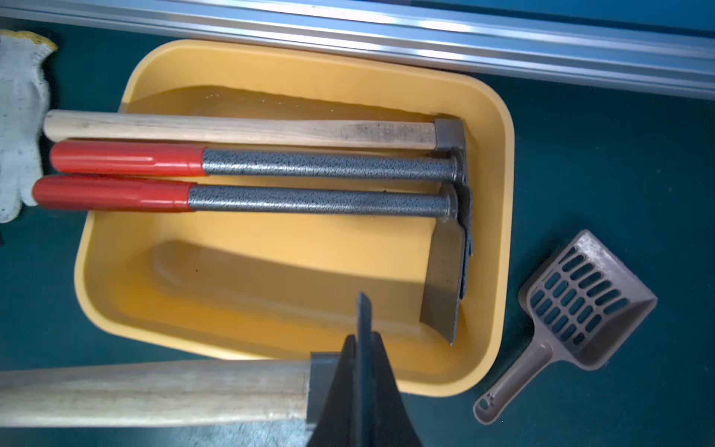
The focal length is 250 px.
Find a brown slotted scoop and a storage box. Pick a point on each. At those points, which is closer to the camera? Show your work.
Brown slotted scoop: pixel (588, 301), depth ≈ 24.9 cm
Storage box: pixel (499, 216), depth ≈ 20.2 cm
Depths: 20.2 < 24.9
Closer to the camera: storage box
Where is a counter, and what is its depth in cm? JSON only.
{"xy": [619, 173], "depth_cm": 27.1}
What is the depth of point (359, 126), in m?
0.225
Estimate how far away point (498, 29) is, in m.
0.210
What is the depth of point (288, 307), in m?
0.263
